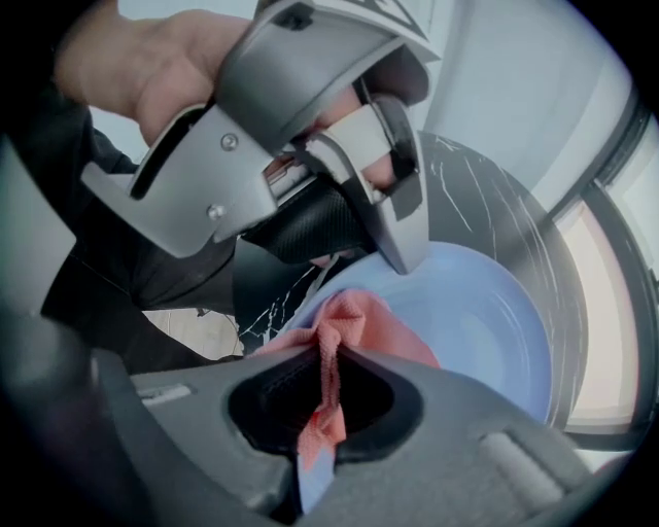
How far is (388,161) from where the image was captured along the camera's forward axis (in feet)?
0.236

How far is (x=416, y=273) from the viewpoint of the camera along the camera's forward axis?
11.9 cm

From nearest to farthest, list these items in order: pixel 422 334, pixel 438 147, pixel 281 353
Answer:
1. pixel 281 353
2. pixel 422 334
3. pixel 438 147

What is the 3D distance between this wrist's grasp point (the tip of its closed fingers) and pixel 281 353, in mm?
44

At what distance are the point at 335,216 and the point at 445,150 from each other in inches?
16.43

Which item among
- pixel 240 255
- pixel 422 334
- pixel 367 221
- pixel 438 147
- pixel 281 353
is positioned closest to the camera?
pixel 281 353

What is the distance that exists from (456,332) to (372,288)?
94mm

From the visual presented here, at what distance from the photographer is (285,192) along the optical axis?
105 mm

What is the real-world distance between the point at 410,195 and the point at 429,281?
0.078 meters

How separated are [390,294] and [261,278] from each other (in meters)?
0.117

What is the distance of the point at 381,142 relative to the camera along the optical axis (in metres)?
0.065

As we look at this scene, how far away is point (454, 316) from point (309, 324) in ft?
0.420

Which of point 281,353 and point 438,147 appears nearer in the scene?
point 281,353

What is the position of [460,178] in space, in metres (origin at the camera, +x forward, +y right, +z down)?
(0.228, 0.253, -0.166)

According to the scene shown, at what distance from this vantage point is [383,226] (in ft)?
0.280

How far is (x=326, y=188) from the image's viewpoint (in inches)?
4.15

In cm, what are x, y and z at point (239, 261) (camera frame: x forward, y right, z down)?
(14.8, -9.5, -0.1)

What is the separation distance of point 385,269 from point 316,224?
0.064 meters

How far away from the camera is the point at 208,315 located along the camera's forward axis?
3.712 feet

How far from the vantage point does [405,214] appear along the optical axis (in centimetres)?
8.4

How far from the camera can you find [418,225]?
3.76 inches

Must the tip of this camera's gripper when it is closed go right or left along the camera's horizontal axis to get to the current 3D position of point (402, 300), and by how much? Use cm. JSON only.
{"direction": "right", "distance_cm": 6.5}

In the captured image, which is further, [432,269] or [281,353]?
[432,269]

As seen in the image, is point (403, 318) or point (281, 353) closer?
point (281, 353)

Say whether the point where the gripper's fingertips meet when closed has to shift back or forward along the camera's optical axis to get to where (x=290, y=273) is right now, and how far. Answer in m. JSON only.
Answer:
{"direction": "forward", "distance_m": 0.036}

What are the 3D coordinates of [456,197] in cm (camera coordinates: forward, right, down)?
(20.0, 20.4, -10.7)

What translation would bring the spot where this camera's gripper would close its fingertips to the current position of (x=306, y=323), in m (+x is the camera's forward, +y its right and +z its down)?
(-0.010, -0.009, -0.014)
